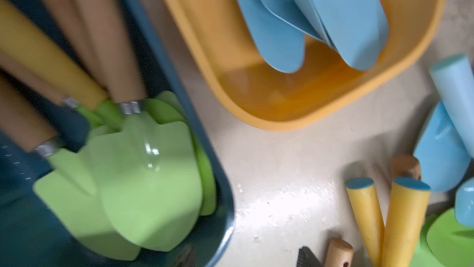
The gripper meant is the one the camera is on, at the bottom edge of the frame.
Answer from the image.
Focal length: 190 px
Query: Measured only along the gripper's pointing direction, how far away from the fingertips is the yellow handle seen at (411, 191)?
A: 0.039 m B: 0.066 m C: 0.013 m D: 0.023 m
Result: B
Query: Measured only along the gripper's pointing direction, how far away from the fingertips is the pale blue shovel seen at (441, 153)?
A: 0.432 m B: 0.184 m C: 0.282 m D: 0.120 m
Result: D
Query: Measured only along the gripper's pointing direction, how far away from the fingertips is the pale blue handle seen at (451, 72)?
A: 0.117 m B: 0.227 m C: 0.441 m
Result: A
